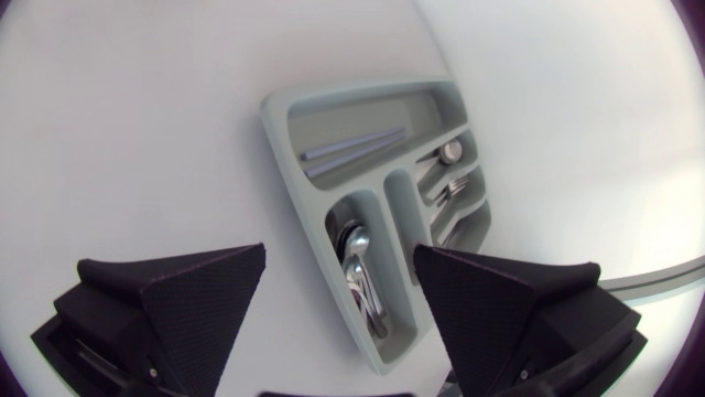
* **farther target (the surface at (478, 99), the surface at (383, 165)):** The surface at (478, 99)
* **the surface at (234, 309) camera depth:** 73 millimetres
* **depth to the surface at (551, 227):** 515 millimetres
* **distance from camera to the surface at (190, 53):** 150 millimetres
* **camera range gap the surface at (480, 135) over the surface at (214, 185):** 409 millimetres
* **distance the surface at (190, 53) to the surface at (383, 165):** 192 millimetres
